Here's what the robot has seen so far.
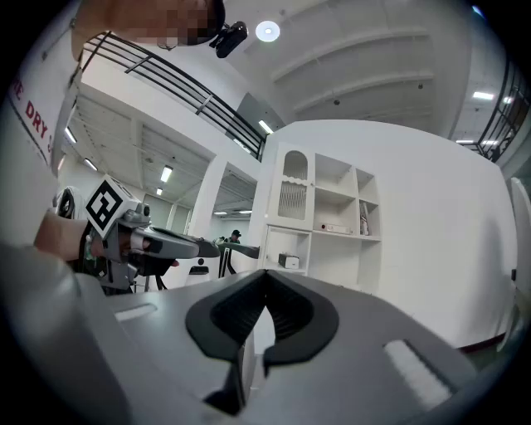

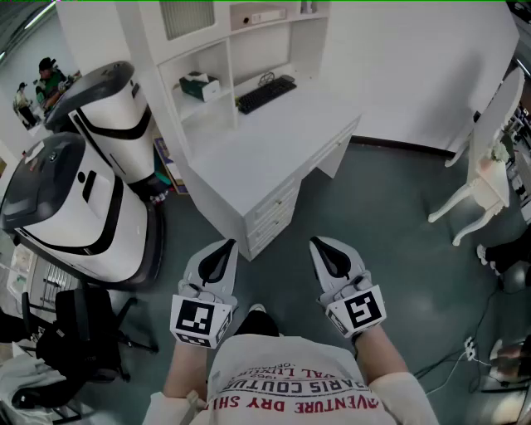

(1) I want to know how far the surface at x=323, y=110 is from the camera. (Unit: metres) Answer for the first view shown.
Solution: The camera depth at the surface at x=323, y=110 is 3.45m.
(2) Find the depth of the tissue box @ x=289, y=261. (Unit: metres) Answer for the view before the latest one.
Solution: The tissue box @ x=289, y=261 is at a depth of 0.71m.
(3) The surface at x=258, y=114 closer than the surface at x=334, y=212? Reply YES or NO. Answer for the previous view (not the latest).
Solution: NO
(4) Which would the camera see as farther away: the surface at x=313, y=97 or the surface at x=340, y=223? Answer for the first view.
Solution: Of the surface at x=313, y=97 and the surface at x=340, y=223, the one farther from the camera is the surface at x=313, y=97.
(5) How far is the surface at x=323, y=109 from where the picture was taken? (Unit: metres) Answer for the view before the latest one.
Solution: Judging by eye, the surface at x=323, y=109 is 3.45m from the camera.
